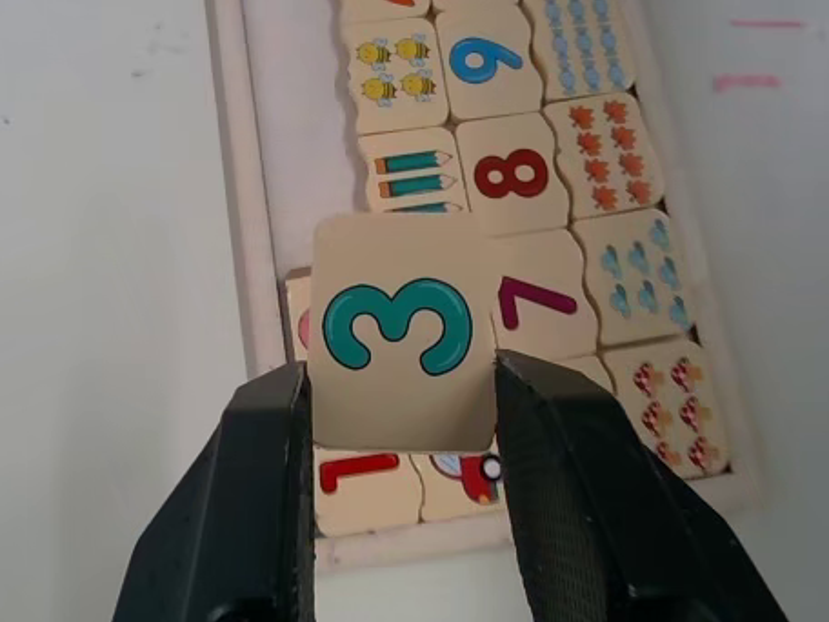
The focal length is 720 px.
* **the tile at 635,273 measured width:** 2.9 cm
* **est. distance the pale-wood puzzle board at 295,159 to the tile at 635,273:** 10.2 cm
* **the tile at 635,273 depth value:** 20.2 cm
